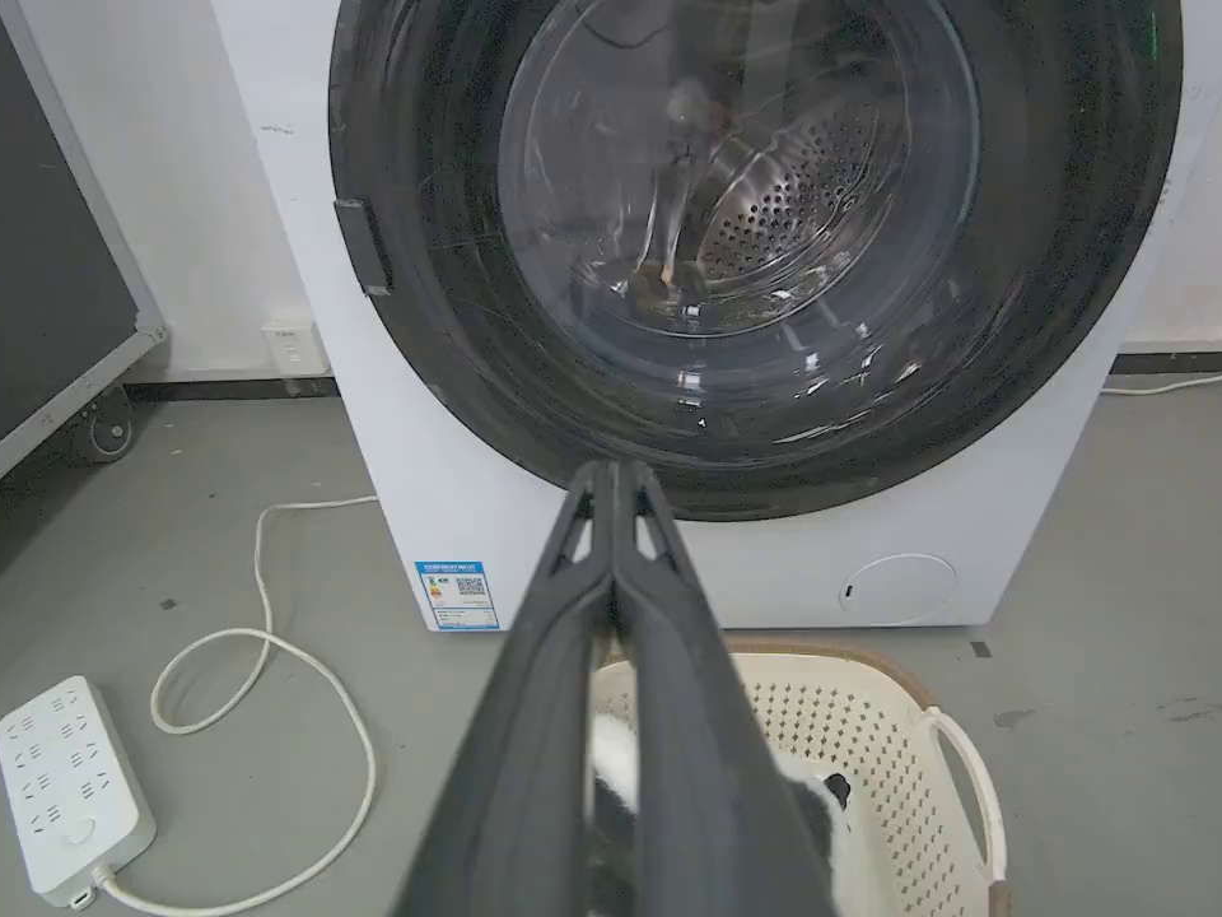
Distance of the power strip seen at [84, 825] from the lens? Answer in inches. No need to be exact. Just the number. 21
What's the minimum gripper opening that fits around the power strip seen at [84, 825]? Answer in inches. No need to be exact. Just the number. 4
